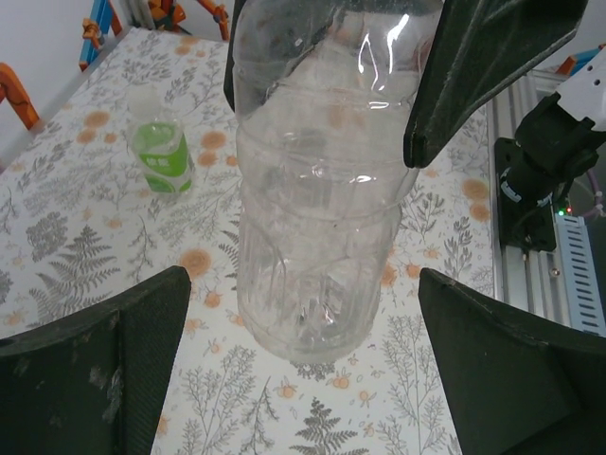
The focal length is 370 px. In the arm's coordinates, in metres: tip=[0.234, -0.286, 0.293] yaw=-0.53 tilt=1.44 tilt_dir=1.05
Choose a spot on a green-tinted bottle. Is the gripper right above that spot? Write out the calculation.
Green-tinted bottle: at (161, 147)
Where the gripper would land: (306, 392)
Offset right in the image: about -0.172 m
Offset up in the image: about 0.248 m
Image right, in the arm's axes = (cos(yaw), sin(yaw)) = (cos(-0.53), sin(-0.53)) = (0.863, -0.506)
Image up, in the arm's axes = (-sin(yaw), cos(yaw)) = (0.506, 0.863)
Move = offset right * image right + offset up * image up = -0.172 * (0.863, -0.506) + 0.248 * (0.506, 0.863) = (-0.023, 0.301) m
New position = tip + move = (0.234, -0.286) + (-0.023, 0.301) = (0.211, 0.015) m
Length of the move = sqrt((-0.023)^2 + 0.301^2) = 0.302 m
Lined up (within 0.02 m)? 0.302 >= 0.02, so no
